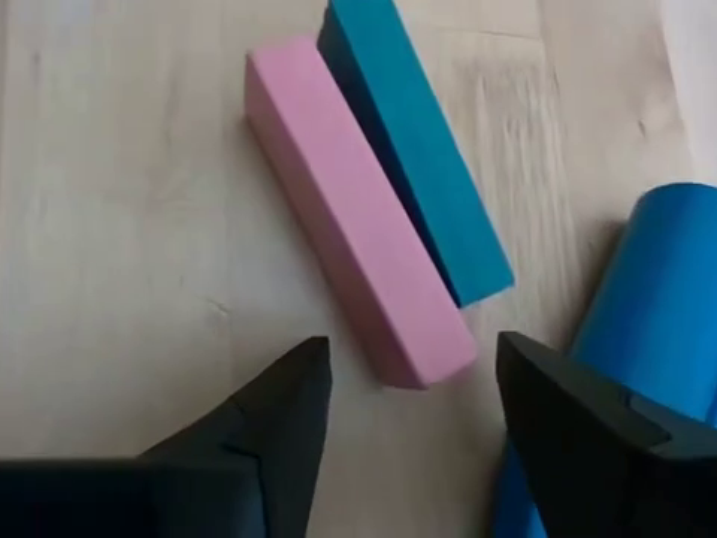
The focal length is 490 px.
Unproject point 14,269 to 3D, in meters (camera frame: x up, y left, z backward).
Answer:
(0.000, 0.069, -0.097)

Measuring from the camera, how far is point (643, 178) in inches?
5.63

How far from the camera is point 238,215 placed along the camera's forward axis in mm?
110

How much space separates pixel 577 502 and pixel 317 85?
84mm

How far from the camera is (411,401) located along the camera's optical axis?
0.11m

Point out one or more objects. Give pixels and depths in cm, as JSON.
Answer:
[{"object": "pink bar", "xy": [351, 224], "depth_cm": 9.1}, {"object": "teal bar", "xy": [411, 142], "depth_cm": 9.7}]

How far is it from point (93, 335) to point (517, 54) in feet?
0.43

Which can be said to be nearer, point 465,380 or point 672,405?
point 672,405

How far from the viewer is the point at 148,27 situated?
4.46 inches

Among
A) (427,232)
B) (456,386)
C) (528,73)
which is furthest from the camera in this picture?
(528,73)

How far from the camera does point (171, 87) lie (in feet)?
0.37

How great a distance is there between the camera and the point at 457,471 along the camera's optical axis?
112mm

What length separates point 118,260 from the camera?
10.2cm

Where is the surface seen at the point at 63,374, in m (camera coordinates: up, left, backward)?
(-0.021, 0.058, -0.096)

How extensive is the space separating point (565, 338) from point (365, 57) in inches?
3.37

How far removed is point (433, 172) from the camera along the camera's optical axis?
0.10m

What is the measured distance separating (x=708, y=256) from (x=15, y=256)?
149 millimetres

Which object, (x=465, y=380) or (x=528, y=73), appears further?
(x=528, y=73)
